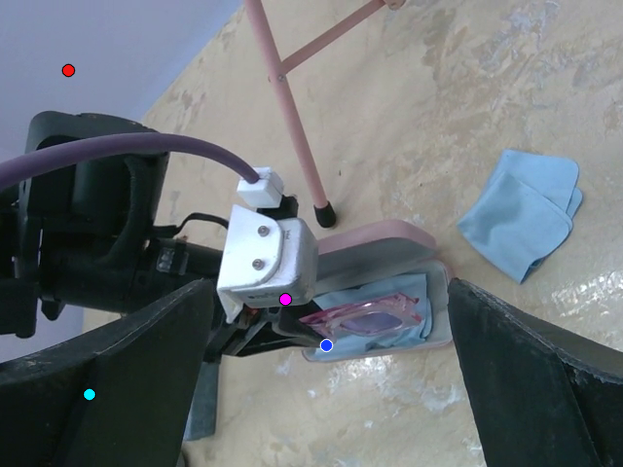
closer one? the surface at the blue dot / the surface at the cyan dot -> the surface at the cyan dot
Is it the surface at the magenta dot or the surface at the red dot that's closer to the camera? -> the surface at the magenta dot
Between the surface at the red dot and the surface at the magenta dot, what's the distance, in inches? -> 31.1 inches
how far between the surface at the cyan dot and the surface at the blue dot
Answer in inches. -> 12.8 inches
